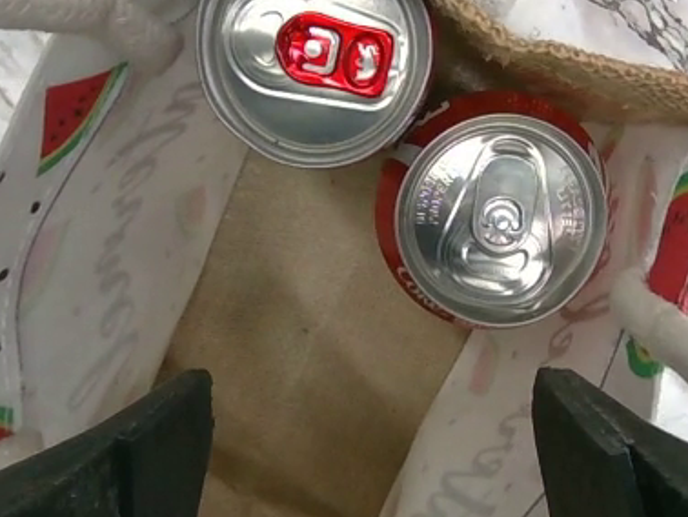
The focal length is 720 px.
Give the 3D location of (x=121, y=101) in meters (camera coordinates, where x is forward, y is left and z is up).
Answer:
(0.177, 0.053, 0.037)

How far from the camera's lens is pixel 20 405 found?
0.614ft

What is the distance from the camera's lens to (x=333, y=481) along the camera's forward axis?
1.026 ft

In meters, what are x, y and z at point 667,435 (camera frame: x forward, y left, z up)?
(0.099, -0.047, -0.026)

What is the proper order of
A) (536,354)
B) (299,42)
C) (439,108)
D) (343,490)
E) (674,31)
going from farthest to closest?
(343,490) > (674,31) > (536,354) > (439,108) > (299,42)

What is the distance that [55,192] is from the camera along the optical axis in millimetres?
177

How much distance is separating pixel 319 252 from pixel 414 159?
12.3cm

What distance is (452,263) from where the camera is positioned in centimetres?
18.1

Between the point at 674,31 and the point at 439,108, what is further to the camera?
the point at 674,31

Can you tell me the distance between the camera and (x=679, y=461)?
0.088 m

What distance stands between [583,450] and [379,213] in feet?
0.341

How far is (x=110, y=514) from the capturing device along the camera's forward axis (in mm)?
96

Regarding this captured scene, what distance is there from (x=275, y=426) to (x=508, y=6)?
0.648 ft

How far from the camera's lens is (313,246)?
0.977ft

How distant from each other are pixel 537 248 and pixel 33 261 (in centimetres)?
12.5

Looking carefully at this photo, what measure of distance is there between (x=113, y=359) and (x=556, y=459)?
15.4 centimetres

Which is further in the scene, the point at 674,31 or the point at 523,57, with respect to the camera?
the point at 674,31

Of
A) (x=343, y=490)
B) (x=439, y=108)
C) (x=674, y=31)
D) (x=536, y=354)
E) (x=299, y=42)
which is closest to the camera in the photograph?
(x=299, y=42)

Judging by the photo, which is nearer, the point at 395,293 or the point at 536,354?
the point at 536,354

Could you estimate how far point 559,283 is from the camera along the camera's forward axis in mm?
180

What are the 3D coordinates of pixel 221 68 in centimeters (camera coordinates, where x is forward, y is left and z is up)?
(16.3, 2.7, 4.2)

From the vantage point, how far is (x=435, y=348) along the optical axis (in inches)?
11.87
